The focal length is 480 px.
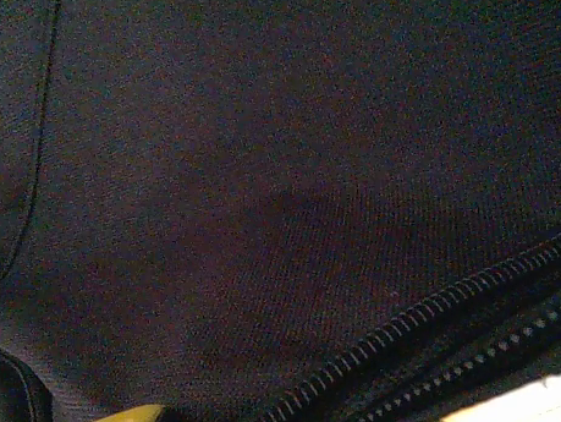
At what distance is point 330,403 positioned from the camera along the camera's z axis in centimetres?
7.2

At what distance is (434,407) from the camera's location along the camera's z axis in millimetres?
64

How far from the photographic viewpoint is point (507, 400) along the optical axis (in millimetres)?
204

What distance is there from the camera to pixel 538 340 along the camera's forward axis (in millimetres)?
61

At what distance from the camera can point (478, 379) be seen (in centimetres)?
6.3
